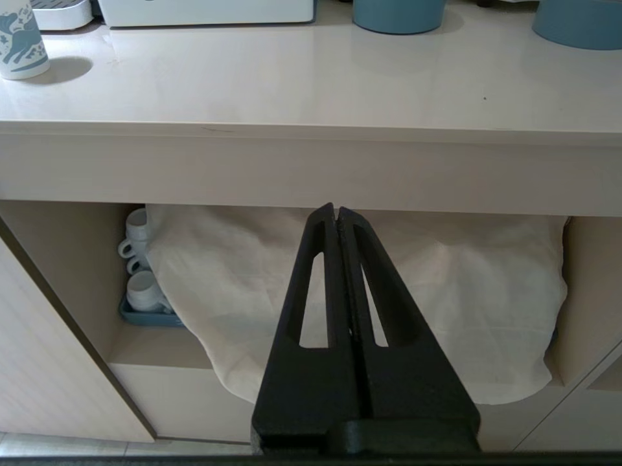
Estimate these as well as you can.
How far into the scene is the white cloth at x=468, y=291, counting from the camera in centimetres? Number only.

67.6

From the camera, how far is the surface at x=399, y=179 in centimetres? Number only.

41.9

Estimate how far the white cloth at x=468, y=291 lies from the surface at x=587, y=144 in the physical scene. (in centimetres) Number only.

34.2

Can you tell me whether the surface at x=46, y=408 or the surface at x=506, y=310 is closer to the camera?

surface at x=506, y=310

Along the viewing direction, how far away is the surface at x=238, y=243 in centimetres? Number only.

71.5

